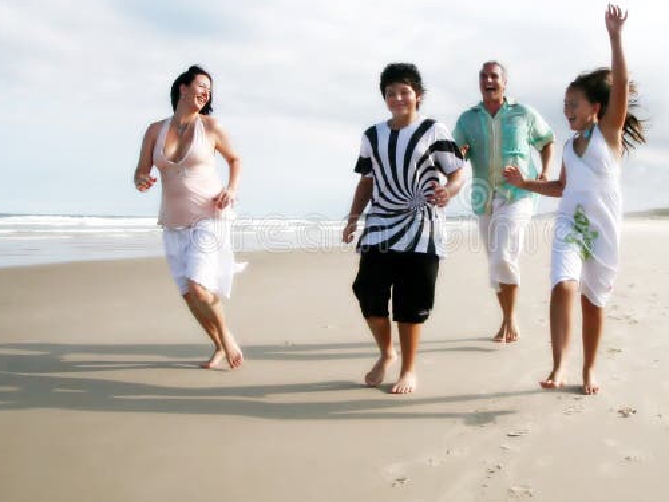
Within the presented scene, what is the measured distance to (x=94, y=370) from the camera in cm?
424

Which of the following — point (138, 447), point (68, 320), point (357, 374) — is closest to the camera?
point (138, 447)

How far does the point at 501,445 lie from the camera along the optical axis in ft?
8.79

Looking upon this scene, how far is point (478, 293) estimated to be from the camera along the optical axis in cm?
707

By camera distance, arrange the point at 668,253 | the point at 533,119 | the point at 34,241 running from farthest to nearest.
the point at 34,241 > the point at 668,253 > the point at 533,119

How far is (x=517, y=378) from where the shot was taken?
3.70m

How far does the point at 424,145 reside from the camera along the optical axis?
3.42 meters

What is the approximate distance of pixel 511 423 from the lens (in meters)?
2.93

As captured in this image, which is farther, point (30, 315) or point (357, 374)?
point (30, 315)

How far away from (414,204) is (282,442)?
1500 mm

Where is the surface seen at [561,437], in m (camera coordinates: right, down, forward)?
(1.05, 0.86, 2.71)

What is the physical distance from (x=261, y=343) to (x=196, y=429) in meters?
1.86

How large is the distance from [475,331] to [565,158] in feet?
6.95

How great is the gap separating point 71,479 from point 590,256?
2.77 metres

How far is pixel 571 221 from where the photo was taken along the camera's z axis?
3362mm

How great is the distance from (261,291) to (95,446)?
187 inches

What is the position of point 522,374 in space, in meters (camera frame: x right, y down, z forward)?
(1.22, 0.79, 3.78)

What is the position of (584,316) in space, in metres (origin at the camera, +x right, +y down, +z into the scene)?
(1.45, 0.38, 3.35)

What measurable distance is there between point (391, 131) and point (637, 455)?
2120 millimetres

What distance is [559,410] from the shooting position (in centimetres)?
306

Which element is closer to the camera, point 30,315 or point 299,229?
point 30,315

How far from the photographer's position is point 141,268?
9.92 metres

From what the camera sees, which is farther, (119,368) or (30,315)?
(30,315)
